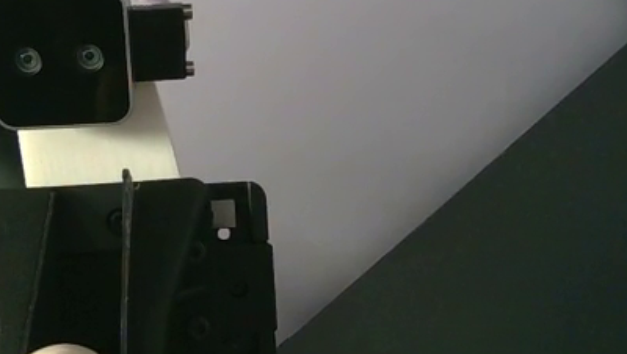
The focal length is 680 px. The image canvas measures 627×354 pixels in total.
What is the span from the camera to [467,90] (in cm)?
86.3

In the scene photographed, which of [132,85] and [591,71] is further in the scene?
[591,71]

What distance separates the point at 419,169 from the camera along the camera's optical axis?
33.83 inches

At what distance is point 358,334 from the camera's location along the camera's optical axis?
723 millimetres

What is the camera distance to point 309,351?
744mm

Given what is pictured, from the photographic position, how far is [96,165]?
195 mm

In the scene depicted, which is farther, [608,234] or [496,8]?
[496,8]

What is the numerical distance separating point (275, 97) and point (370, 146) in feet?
0.435

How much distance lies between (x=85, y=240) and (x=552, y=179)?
0.638m

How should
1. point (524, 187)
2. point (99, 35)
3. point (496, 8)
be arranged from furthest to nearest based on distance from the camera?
1. point (496, 8)
2. point (524, 187)
3. point (99, 35)

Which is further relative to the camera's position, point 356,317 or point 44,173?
point 356,317

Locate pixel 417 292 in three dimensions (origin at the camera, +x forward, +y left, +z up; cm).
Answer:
(72.5, -10.1, -11.6)

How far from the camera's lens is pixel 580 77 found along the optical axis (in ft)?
2.977

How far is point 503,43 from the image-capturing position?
0.869 m

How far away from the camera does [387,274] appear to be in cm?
77.7

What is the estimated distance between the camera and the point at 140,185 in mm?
173

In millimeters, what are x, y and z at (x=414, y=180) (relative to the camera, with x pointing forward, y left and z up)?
(859, -117, -4)

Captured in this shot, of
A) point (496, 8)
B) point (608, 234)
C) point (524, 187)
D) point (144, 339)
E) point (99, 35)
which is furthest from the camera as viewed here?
point (496, 8)

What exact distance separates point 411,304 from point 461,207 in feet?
0.469

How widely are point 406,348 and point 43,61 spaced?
54.3cm

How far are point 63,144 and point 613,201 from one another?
58.8cm

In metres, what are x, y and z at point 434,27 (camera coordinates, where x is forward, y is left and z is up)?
(0.833, -0.138, 0.177)

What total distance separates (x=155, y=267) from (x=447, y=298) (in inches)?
22.33
